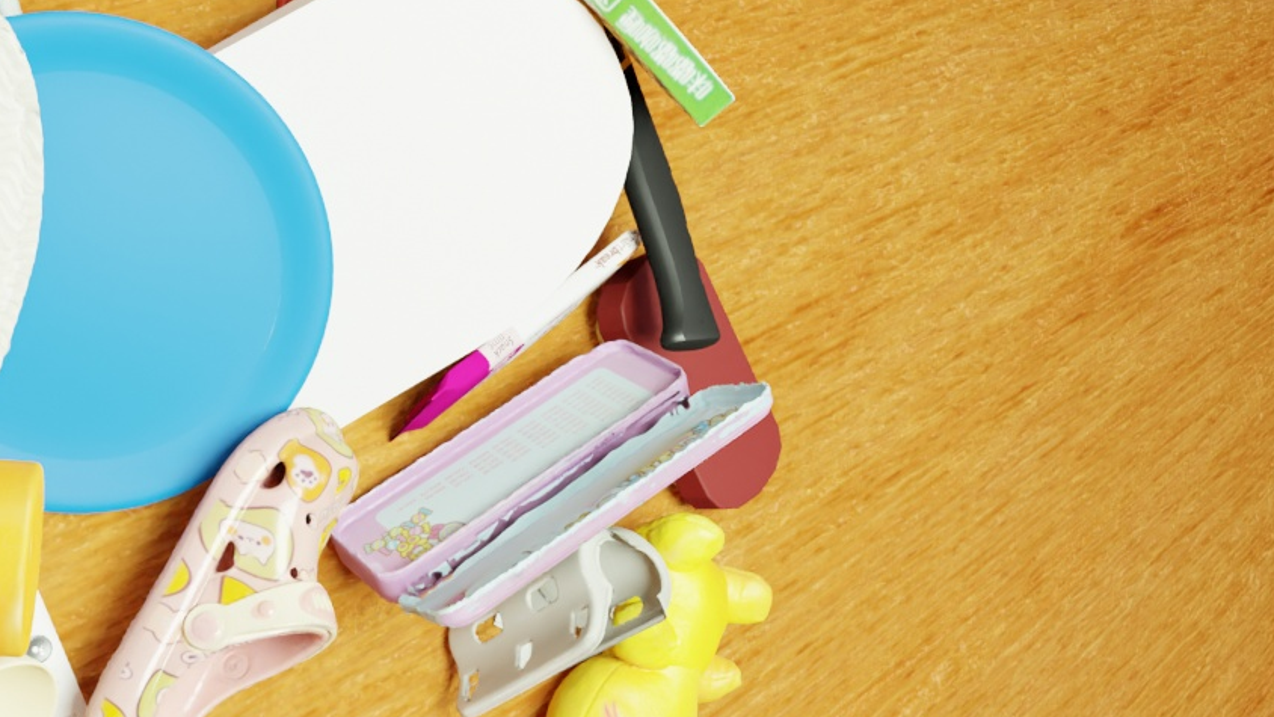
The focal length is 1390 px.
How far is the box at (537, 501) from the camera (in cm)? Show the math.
Edge pixels: (332, 542), (768, 387)
True span parallel to the image plane ≈ 24.2 cm
Apparent span = √((768 − 332)² + (542 − 387)²) = 463 px
Distance from the camera = focal length × true span ÷ apparent span = 1390 × 24.2 ÷ 463 = 72.7 cm
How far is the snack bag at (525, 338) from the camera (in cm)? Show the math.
Edge pixels: (397, 432), (641, 240)
True span parallel to the image plane ≈ 17.8 cm
Apparent span = √((641 − 397)² + (432 − 240)²) = 310 px
Distance from the camera = focal length × true span ÷ apparent span = 1390 × 17.8 ÷ 310 = 79.8 cm
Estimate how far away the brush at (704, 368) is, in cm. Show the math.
Edge pixels: (631, 261), (749, 501)
True span parallel to the image plane ≈ 17.2 cm
Apparent span = √((749 − 631)² + (501 − 261)²) = 267 px
Distance from the camera = focal length × true span ÷ apparent span = 1390 × 17.2 ÷ 267 = 89.5 cm
